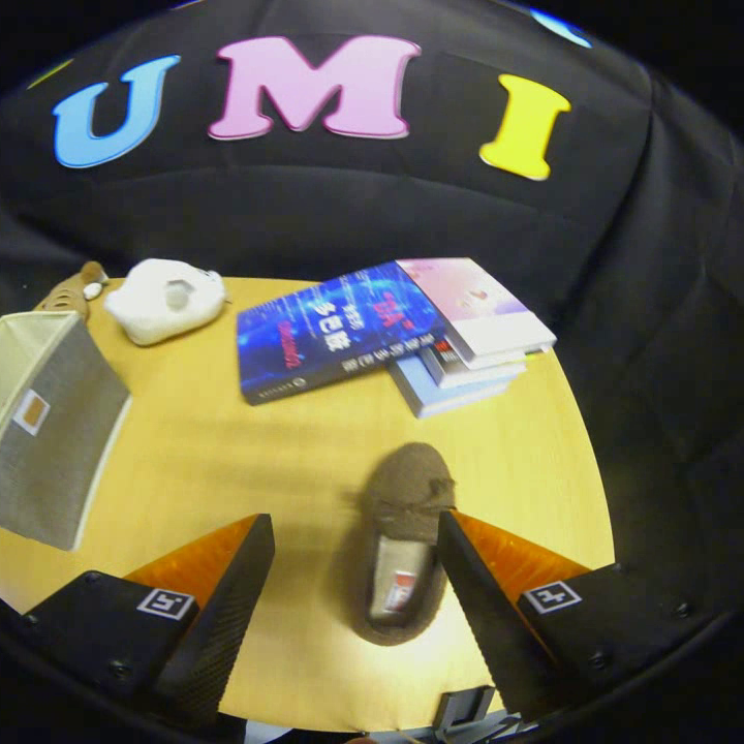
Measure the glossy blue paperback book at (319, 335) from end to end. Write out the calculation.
Actual span ≈ 26.6 cm
Edge pixels: (238, 363), (428, 300)
Apparent span = sqrt((428 - 238)^2 + (363 - 300)^2) = 200 px
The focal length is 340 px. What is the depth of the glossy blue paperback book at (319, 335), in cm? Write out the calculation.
Depth = focal length * actual span / apparent span = 340 * 26.6 / 200 = 45.2 cm
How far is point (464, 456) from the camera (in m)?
0.392
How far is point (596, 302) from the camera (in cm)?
71.2
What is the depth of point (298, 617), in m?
0.237
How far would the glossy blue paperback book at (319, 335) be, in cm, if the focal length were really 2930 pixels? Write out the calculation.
Depth = focal length * actual span / apparent span = 2930 * 26.6 / 200 = 389.7 cm
